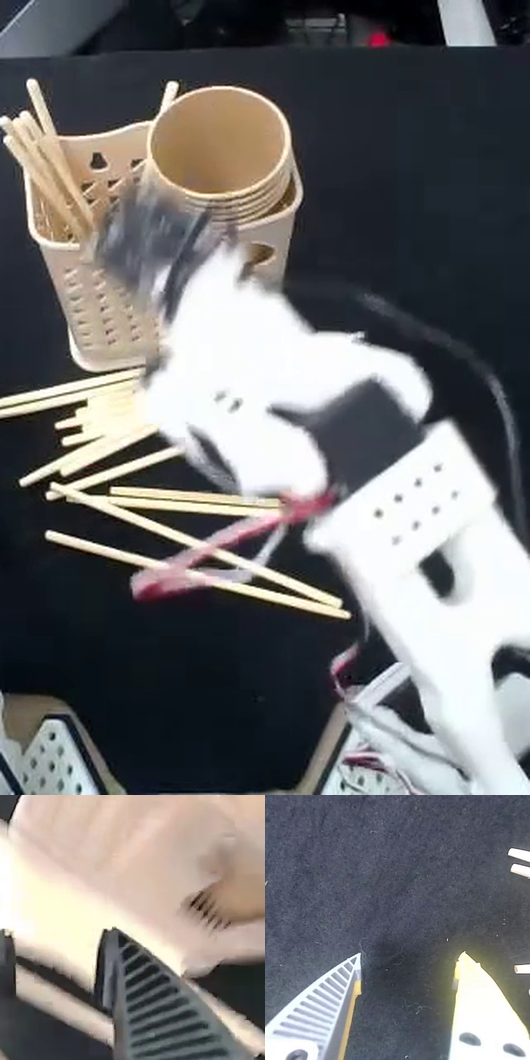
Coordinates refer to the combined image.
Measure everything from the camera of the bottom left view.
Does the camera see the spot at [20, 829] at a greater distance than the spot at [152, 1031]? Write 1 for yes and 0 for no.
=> 1
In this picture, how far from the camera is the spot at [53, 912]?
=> 27.5 cm
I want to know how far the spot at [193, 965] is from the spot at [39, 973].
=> 8.2 cm
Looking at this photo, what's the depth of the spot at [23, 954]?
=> 26.8 cm
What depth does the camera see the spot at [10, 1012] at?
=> 26.4 cm
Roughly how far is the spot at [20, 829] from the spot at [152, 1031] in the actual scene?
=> 19.3 cm
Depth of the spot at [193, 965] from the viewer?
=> 29.0 cm
